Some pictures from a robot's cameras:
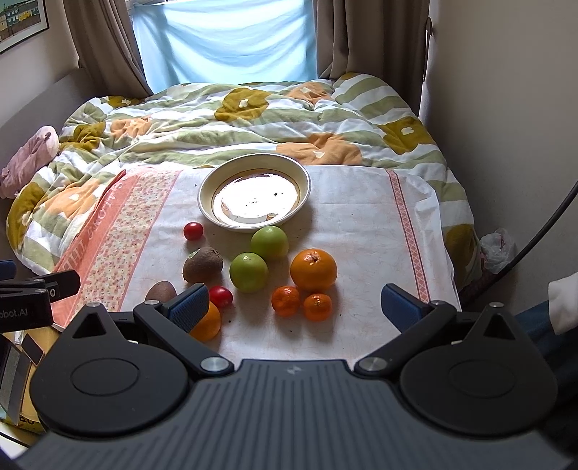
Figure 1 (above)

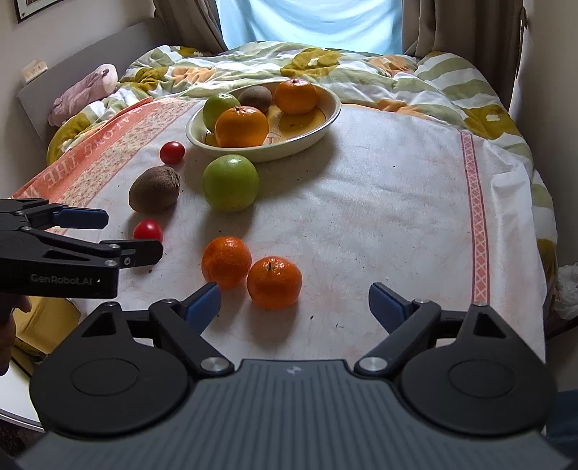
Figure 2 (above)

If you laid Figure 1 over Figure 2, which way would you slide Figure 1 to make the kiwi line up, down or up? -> up
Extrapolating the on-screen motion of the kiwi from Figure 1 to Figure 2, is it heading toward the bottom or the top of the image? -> the top
